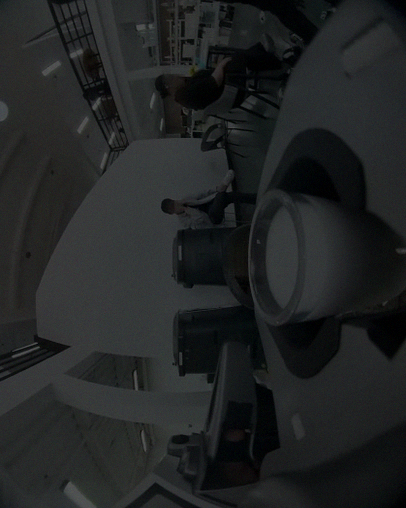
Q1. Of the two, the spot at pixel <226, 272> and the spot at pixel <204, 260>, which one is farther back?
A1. The spot at pixel <204, 260>.

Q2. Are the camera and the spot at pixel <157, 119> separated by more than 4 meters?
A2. Yes.

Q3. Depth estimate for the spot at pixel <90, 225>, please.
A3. 1.81 meters.

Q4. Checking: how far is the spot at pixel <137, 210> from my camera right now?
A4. 1.96 meters.

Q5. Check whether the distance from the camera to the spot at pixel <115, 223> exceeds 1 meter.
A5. Yes.

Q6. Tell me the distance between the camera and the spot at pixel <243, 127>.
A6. 1.81 meters.

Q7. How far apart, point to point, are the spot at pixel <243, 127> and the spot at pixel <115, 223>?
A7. 2.43 meters.

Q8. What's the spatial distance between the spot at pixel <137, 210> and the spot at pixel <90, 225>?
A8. 0.77 meters.

